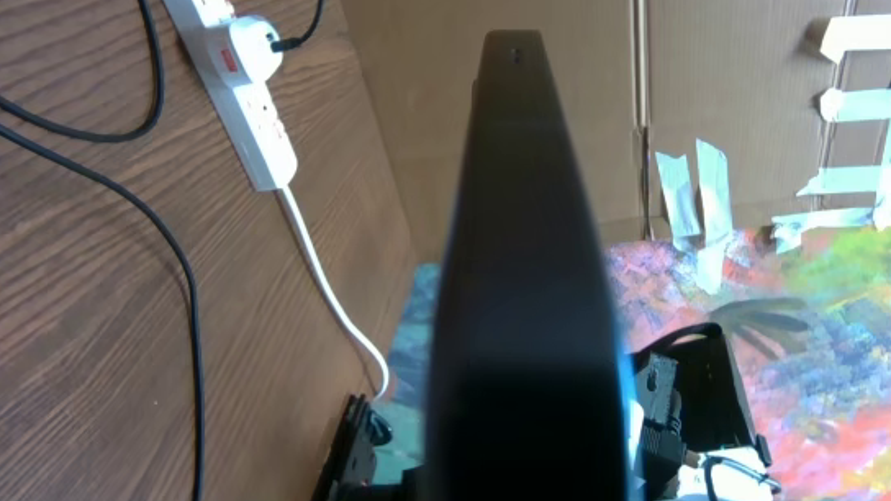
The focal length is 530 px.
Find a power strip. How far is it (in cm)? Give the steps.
Position in the image: (230, 40)
Edge pixels: (206, 85), (273, 52)
Apparent size = √((273 − 206)² + (85 − 52)²) = 75 px
Real size ≈ 6.4 cm
Distance = focal length × real size / apparent size = 530 × 6.4 / 75 = 45.2 cm
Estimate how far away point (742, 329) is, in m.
1.128
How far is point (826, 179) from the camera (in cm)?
93.7
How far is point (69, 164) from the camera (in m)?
0.282
